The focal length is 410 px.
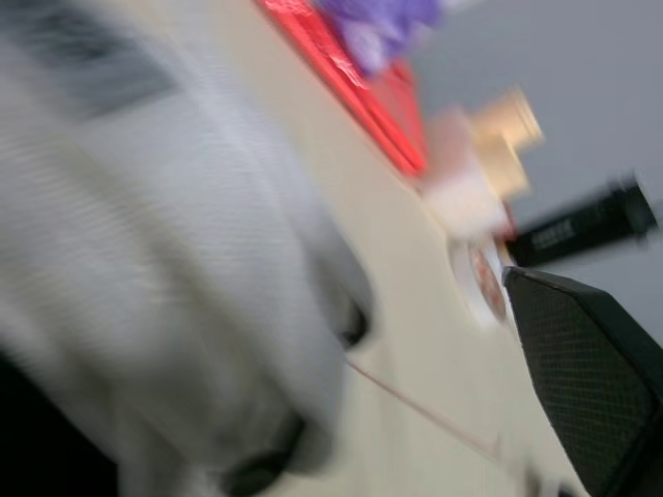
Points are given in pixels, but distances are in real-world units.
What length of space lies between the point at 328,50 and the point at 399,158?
0.340 feet

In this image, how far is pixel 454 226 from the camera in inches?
15.61

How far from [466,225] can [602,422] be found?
0.346 m

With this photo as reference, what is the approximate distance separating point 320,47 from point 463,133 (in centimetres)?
17.7

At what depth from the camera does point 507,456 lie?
29.8 cm

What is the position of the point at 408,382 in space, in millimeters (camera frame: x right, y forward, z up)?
(43, 229, -75)

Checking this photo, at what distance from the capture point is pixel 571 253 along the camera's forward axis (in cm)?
51.7

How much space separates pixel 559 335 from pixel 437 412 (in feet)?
0.600

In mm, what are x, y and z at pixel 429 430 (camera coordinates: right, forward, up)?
(54, 226, -101)

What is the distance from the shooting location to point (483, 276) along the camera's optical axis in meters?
0.397

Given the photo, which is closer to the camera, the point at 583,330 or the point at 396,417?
the point at 583,330

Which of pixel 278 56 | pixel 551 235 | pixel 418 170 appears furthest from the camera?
pixel 551 235

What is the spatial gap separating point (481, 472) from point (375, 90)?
0.297 meters

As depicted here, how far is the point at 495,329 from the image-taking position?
1.313 ft

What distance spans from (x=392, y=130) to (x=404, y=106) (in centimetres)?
8.6

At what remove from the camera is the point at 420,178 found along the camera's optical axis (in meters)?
0.379

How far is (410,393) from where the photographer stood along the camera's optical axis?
225mm

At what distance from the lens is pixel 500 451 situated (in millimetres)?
293

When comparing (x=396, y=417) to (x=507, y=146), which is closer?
(x=396, y=417)

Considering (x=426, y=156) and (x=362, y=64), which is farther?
(x=426, y=156)

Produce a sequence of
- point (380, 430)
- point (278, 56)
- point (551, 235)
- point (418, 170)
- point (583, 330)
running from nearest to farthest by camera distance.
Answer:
1. point (583, 330)
2. point (380, 430)
3. point (278, 56)
4. point (418, 170)
5. point (551, 235)

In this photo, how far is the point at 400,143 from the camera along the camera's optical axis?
1.125ft

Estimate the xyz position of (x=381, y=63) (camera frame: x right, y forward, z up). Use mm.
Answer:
(37, 308, 142)
